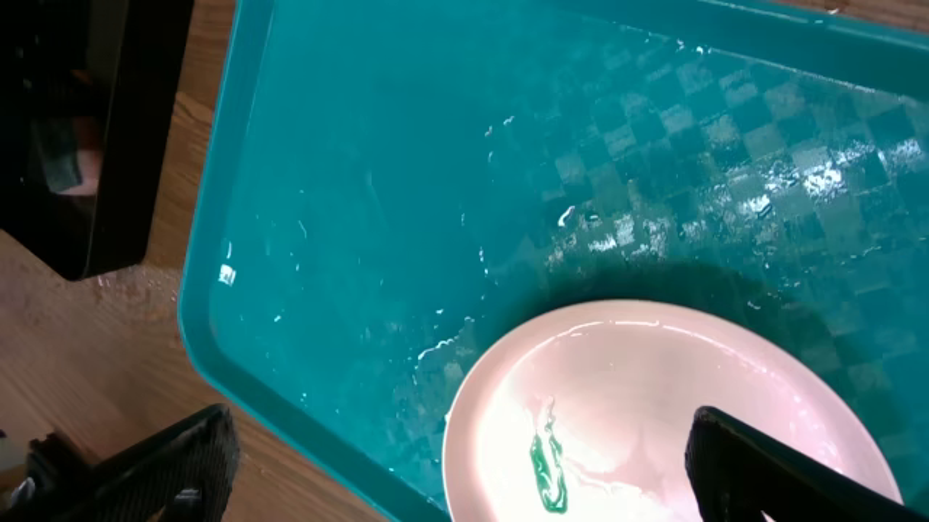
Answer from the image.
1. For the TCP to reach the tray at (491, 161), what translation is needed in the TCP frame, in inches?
0.6 inches right, 0.6 inches up and 6.7 inches forward
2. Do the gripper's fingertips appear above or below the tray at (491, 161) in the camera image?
below
